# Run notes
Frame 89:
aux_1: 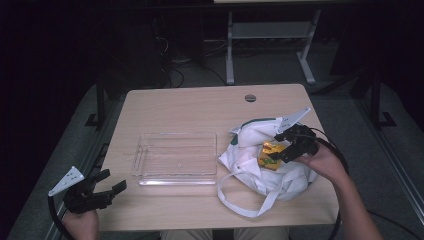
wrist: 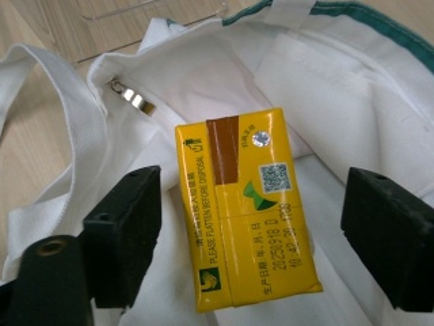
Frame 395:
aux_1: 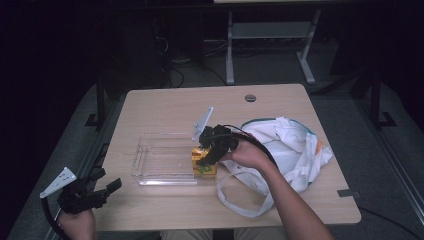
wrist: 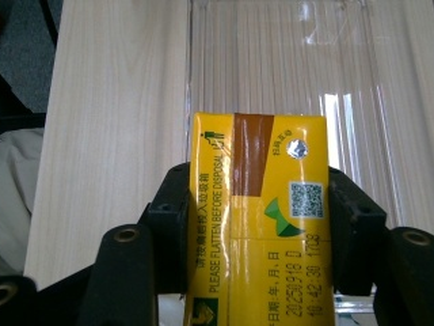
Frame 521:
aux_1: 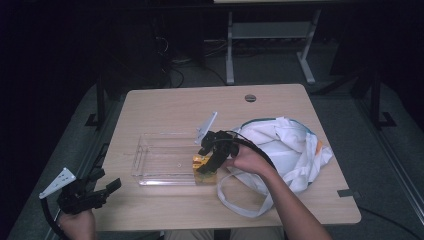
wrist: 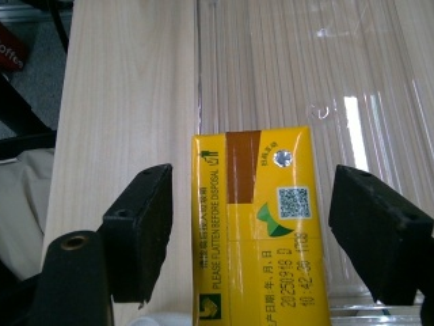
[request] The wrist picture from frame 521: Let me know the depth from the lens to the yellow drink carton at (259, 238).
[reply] ~8.7 centimetres
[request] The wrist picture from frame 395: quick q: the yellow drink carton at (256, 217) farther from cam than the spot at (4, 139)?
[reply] no
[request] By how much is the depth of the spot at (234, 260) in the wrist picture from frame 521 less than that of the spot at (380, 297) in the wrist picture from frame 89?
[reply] 10.3 centimetres
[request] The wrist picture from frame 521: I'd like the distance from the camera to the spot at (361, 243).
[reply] ~8.0 centimetres
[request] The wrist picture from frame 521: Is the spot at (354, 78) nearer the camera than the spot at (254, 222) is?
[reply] no
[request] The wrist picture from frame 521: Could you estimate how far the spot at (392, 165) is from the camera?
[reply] ~20.4 centimetres
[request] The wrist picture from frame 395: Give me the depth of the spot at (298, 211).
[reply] ~7.8 centimetres
